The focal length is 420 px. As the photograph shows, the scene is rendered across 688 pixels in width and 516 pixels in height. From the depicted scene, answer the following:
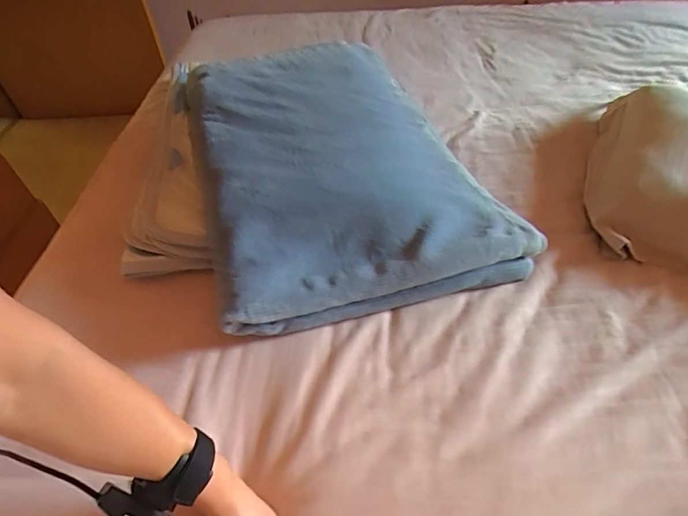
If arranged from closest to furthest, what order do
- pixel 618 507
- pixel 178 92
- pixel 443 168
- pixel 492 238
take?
pixel 618 507, pixel 492 238, pixel 443 168, pixel 178 92

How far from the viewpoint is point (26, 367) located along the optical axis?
0.277m

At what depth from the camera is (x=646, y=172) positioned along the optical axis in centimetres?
66.9

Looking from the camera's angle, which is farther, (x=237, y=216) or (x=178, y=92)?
(x=178, y=92)

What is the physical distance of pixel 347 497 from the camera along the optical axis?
0.443 m

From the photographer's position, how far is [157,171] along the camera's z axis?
79.9 centimetres

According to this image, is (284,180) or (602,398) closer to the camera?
(602,398)

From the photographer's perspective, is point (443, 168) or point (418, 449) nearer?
point (418, 449)

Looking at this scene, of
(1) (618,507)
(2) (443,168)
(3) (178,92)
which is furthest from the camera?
(3) (178,92)

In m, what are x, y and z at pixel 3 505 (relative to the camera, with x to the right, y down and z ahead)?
(-0.354, 0.257, 0.440)

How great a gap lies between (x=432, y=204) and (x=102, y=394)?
1.586ft

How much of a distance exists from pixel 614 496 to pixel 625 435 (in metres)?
0.073

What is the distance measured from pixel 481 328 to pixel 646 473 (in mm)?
228

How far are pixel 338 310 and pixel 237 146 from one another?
0.344 meters

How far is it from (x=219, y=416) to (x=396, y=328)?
251 mm

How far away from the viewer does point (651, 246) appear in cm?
63.8

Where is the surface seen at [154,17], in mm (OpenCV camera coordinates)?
(-782, -994, 1750)

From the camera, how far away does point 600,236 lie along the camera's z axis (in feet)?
2.184

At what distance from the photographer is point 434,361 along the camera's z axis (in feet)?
1.775

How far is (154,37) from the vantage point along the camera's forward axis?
178.9 centimetres

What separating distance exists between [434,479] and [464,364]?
14.6 cm

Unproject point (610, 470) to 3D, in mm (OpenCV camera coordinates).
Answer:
(287, 228, 456)

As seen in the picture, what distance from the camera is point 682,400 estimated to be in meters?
0.505
